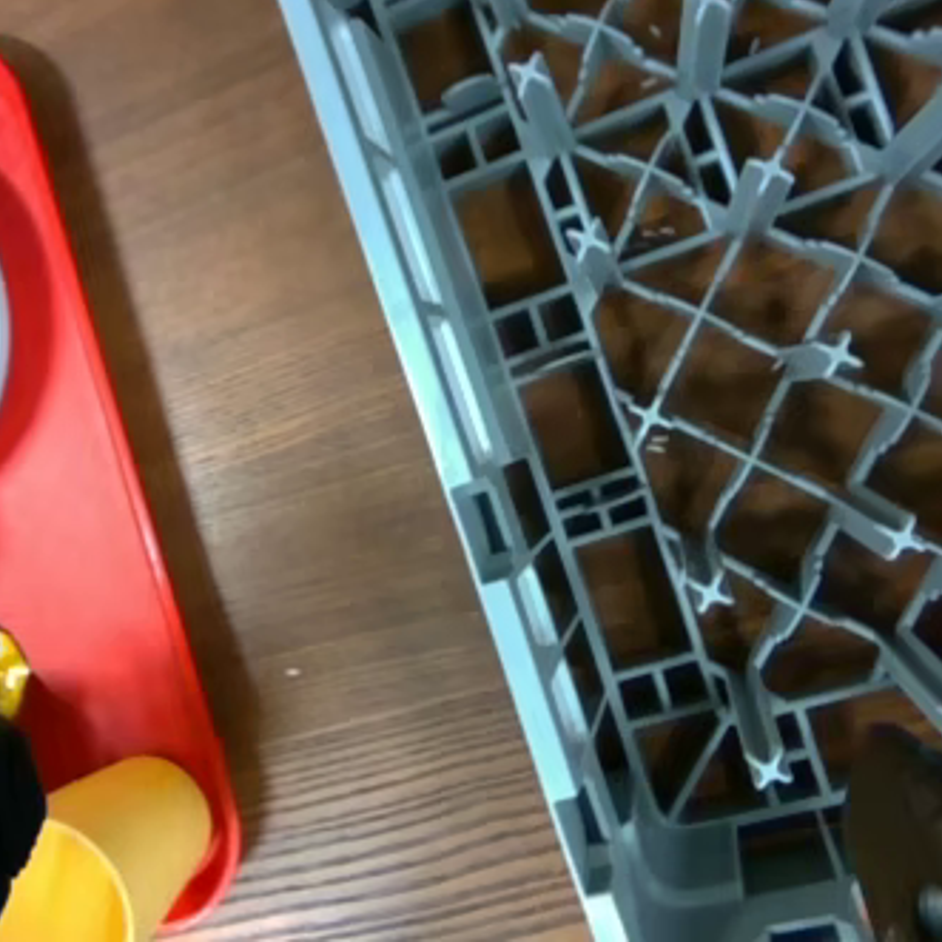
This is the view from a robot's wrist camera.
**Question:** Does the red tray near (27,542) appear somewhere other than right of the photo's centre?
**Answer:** yes

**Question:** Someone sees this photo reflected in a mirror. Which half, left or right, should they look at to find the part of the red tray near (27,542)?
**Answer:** right

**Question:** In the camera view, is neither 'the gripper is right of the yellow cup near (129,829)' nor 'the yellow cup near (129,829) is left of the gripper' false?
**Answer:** yes

